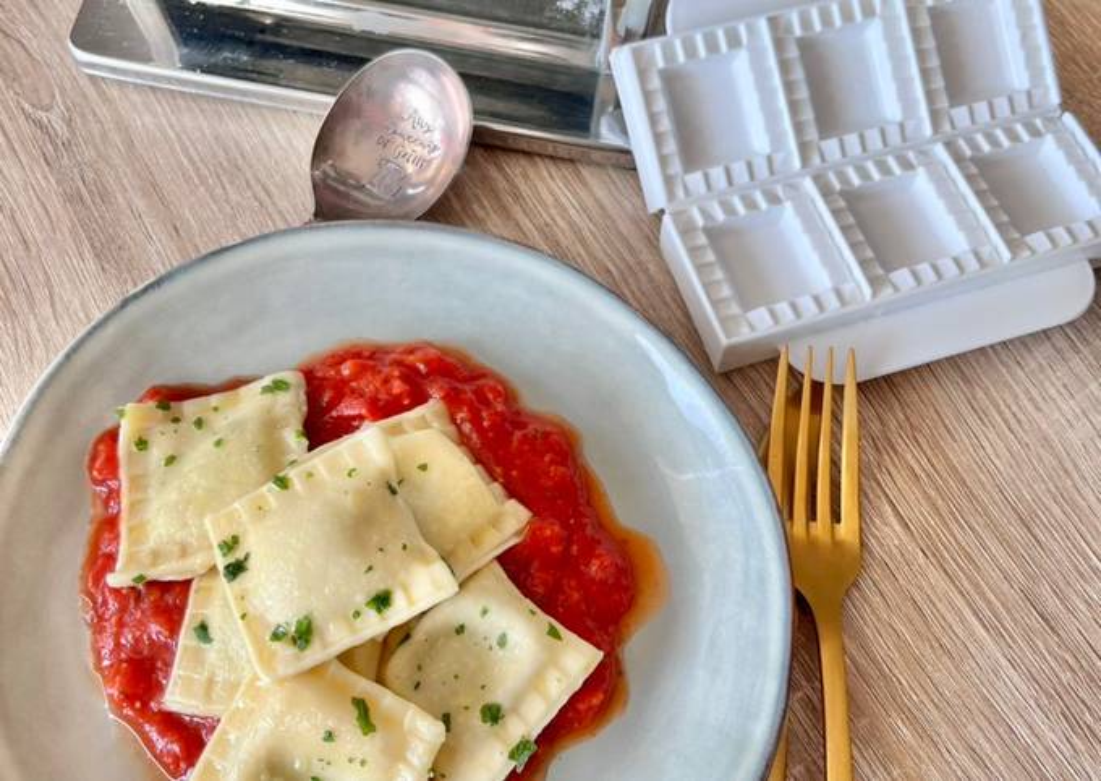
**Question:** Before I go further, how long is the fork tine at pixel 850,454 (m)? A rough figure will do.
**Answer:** about 0.05 metres

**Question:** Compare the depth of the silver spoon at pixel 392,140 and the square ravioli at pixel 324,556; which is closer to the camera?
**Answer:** the square ravioli

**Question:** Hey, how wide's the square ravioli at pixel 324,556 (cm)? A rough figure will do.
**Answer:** about 6 centimetres

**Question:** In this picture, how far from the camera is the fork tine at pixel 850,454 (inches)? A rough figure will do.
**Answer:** about 17 inches

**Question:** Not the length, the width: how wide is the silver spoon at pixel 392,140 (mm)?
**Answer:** about 42 millimetres

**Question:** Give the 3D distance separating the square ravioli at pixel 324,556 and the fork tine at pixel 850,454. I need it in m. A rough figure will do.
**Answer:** about 0.15 metres

